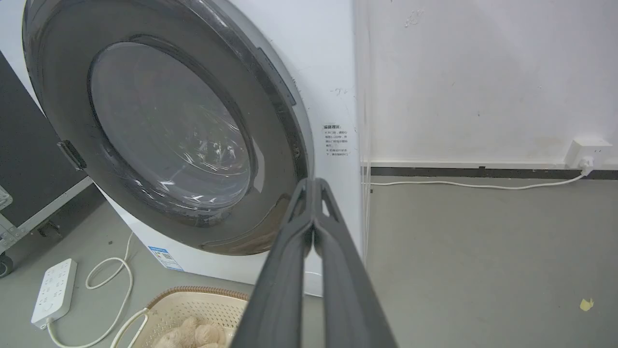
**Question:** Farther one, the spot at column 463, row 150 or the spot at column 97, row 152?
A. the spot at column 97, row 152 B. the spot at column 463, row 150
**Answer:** B. the spot at column 463, row 150

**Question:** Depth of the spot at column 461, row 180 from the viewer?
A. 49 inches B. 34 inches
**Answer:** B. 34 inches

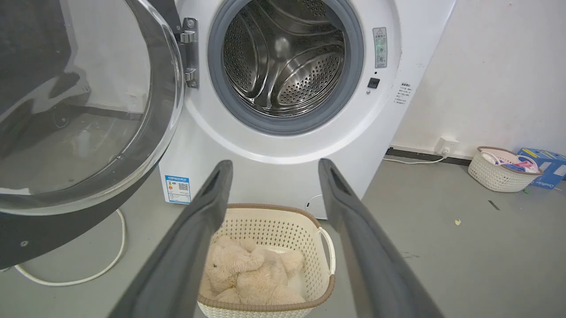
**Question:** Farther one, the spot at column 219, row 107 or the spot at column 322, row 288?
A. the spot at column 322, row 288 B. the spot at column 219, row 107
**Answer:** B. the spot at column 219, row 107

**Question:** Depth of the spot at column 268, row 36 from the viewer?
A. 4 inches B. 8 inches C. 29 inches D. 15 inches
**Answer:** C. 29 inches

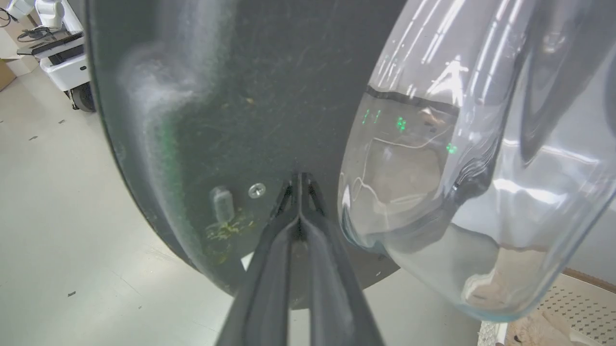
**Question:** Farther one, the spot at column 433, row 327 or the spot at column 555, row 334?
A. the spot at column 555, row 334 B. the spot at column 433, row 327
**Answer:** B. the spot at column 433, row 327

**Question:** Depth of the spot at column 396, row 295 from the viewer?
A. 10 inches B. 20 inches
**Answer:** B. 20 inches

